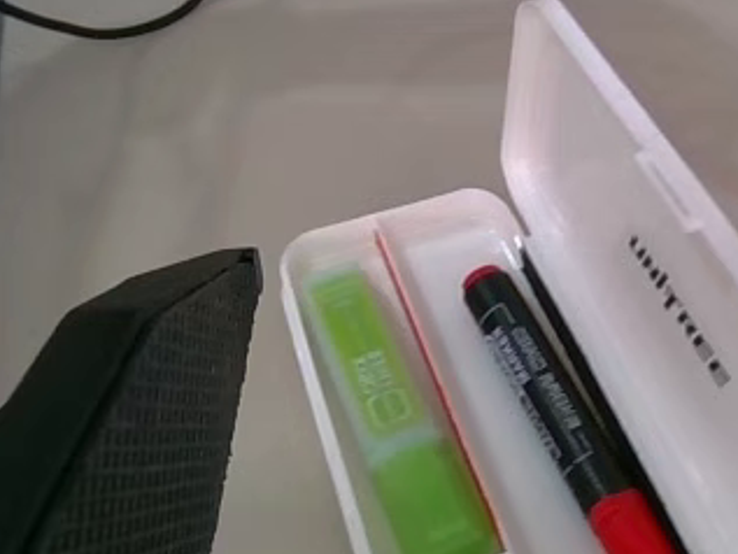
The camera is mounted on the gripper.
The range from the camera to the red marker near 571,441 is 28.7 cm.
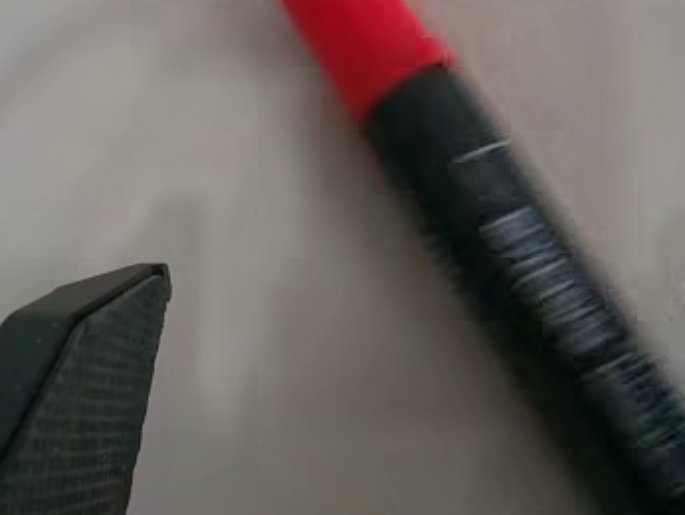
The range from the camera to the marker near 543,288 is 10.1 cm.
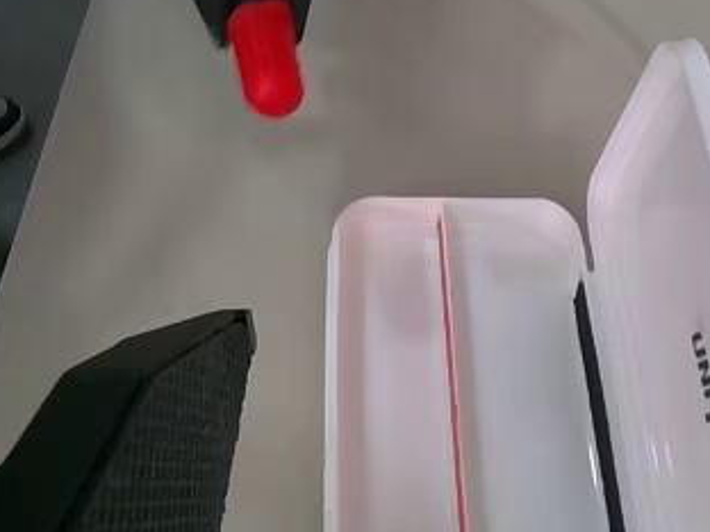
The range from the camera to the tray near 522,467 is 29.4 cm.
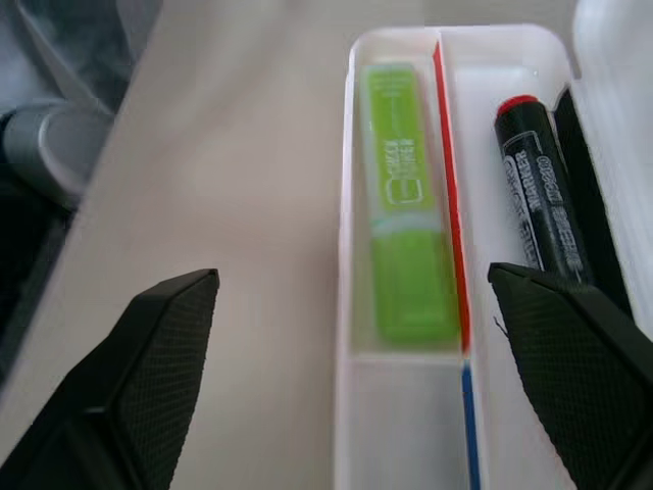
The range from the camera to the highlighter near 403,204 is 15.4 cm.
